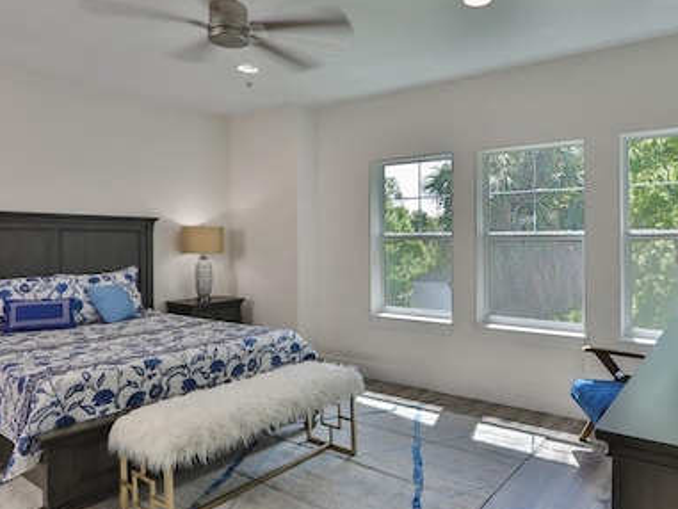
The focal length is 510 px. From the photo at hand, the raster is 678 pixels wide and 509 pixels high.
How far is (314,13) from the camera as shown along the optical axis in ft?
9.69

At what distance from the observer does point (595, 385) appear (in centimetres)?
268

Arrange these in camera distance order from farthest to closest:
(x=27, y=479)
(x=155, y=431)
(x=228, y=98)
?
(x=228, y=98), (x=27, y=479), (x=155, y=431)

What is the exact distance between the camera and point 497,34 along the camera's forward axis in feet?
10.5

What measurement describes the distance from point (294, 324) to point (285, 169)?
1.56 m

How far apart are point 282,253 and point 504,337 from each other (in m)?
2.41

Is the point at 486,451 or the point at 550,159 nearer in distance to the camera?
the point at 486,451

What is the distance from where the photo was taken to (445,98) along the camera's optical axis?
4283mm

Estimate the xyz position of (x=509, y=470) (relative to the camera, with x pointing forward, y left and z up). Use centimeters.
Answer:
(288, -100, -126)

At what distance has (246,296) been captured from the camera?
224 inches

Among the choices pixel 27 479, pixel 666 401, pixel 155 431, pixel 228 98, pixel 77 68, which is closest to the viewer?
pixel 666 401

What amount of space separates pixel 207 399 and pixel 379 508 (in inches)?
40.5

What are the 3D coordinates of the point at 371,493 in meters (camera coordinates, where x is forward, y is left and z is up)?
(2.73, -0.18, -1.27)

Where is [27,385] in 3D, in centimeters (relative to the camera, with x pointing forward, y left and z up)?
(261, 145, -62)

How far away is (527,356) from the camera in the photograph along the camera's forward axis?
3.84 meters

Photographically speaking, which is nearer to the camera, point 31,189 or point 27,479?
point 27,479

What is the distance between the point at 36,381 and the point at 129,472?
611 mm

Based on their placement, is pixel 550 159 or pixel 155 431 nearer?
pixel 155 431

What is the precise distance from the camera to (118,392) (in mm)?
2714

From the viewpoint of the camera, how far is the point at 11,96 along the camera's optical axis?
429 cm

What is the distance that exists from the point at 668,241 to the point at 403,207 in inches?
89.1

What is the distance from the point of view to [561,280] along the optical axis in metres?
3.77

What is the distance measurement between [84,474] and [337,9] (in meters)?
2.74
